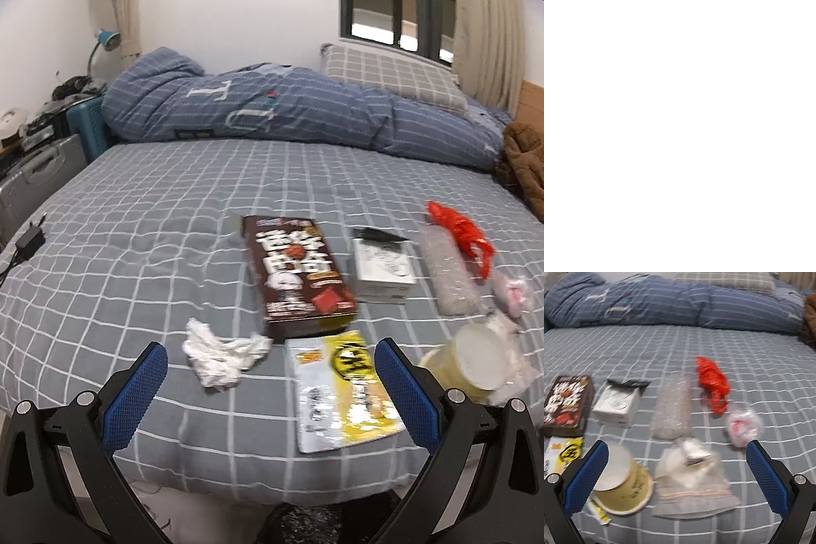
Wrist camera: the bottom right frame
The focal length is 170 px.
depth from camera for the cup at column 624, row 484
roughly 161mm

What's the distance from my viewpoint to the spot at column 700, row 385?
roughly 399mm

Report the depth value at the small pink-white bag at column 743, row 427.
roughly 256mm

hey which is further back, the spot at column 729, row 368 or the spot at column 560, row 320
the spot at column 560, row 320

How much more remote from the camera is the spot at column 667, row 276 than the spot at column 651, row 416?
roughly 653mm

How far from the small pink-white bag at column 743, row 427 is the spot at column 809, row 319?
roughly 825mm

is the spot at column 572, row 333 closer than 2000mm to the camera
yes

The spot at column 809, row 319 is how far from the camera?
roughly 617mm

